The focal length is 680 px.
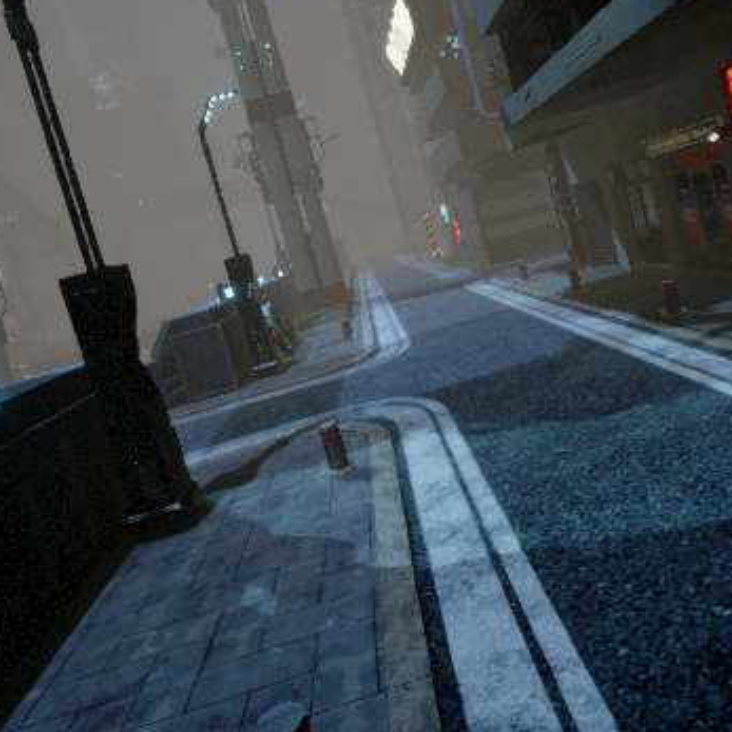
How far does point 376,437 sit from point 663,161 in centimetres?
919

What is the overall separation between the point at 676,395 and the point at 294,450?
17.0 ft

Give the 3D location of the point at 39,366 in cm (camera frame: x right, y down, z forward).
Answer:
(-3022, -47, 6654)

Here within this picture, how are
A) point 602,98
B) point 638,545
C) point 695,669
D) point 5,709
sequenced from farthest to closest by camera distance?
point 602,98, point 5,709, point 638,545, point 695,669

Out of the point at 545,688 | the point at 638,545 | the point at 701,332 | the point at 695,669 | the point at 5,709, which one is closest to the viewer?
the point at 695,669

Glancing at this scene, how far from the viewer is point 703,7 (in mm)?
6577

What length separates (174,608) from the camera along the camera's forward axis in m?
6.22

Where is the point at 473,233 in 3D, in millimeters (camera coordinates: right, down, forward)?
(5298, -6568, 32129)

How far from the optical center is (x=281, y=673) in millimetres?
4772

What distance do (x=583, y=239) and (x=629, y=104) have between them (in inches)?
244

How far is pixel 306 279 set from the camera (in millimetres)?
31414

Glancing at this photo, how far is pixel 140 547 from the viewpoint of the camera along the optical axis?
7.94 meters

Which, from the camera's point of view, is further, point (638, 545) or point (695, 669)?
point (638, 545)

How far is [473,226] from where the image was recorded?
31603mm

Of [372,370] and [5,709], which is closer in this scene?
[5,709]

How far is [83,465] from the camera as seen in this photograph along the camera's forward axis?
7.93 metres

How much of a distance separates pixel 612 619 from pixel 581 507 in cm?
152

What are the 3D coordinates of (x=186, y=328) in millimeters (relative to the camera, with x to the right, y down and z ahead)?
(-4082, -963, 16020)

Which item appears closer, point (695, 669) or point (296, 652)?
point (695, 669)

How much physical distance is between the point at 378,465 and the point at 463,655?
381cm

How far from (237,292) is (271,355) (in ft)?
5.67

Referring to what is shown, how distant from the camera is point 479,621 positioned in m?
4.60

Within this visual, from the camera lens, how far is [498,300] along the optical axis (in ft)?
60.7
